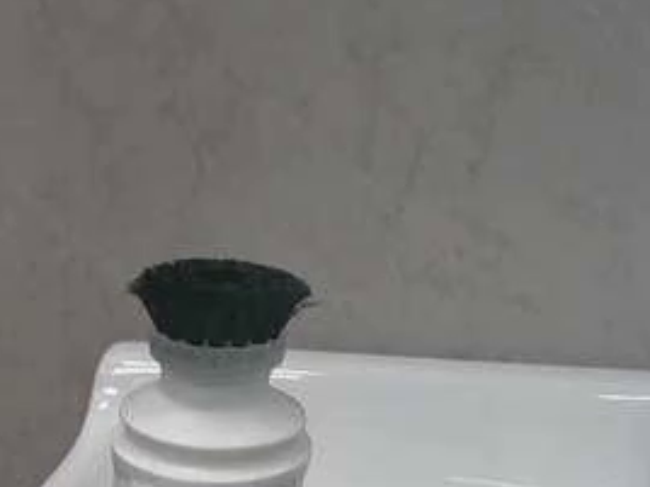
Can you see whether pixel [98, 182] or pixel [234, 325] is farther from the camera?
pixel [98, 182]
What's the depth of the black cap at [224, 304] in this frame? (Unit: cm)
17 cm
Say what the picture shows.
A white ridged object with a dark, brush-like top stands by a glossy white basin or tub, with a grey wall behind.
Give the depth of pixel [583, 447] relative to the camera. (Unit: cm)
36 cm
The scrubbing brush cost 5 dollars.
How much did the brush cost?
It cost 5 dollars.
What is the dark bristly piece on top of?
A white ridged, bottle-like object
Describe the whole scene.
A white, bottle-shaped object with a flared, dark top stands in the lower left. Around it is a shiny white surface with a raised rim, like a basin or tub. A mottled grey wall fills the background.
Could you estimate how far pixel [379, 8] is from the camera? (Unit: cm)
37 cm
